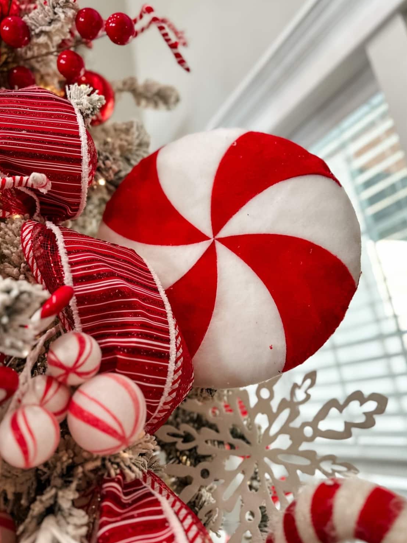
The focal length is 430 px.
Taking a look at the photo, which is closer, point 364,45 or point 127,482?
point 127,482

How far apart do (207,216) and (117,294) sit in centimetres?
18

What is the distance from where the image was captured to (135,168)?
577 mm

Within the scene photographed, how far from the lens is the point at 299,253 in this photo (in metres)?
0.50

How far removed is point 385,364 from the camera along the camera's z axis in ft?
3.48

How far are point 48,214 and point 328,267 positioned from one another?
32cm

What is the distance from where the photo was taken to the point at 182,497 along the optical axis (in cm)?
58

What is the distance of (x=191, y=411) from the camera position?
25.9 inches

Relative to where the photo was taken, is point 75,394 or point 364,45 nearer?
point 75,394

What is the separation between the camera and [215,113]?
1230 mm

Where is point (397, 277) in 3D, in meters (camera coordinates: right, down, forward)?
(0.46, 0.01, 1.03)

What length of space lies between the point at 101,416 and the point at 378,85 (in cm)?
97

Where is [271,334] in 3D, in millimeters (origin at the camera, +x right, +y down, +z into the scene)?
(75, 69, 479)

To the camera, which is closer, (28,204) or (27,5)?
(28,204)

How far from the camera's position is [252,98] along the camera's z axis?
1106 mm

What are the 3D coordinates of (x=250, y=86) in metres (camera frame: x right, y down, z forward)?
(0.12, -0.47, 1.09)

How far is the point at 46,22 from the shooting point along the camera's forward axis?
0.56 m

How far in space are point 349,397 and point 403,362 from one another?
0.44 metres

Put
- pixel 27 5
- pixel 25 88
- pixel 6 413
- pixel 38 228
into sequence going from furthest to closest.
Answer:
1. pixel 27 5
2. pixel 25 88
3. pixel 38 228
4. pixel 6 413

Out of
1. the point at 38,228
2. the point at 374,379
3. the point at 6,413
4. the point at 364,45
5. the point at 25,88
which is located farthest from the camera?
the point at 374,379

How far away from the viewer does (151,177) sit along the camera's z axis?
56 cm

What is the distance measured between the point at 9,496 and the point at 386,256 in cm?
97

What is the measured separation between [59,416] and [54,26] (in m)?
0.49
